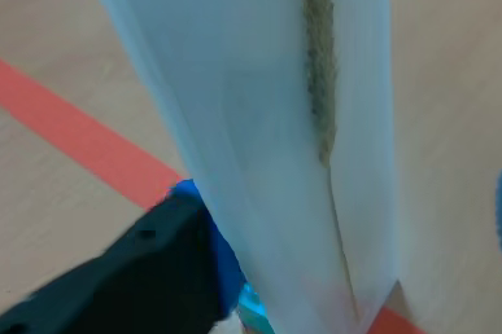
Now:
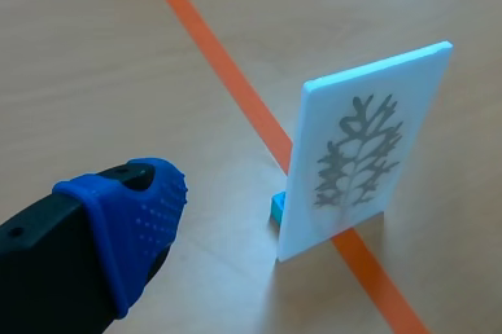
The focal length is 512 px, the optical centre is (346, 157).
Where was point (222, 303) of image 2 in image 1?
out of view
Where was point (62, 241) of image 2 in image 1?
on the gripper
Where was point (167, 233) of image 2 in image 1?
on the gripper
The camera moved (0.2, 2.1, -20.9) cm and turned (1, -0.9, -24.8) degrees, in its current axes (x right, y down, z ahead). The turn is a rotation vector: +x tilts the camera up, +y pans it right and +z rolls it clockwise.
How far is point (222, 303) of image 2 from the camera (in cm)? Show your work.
Match in image 1: out of view, so can't triangulate
Depth ≈ 30.7 cm
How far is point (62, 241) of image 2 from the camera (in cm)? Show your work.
Match in image 1: it moves with the camera, so can't triangulate
Depth ≈ 7.8 cm
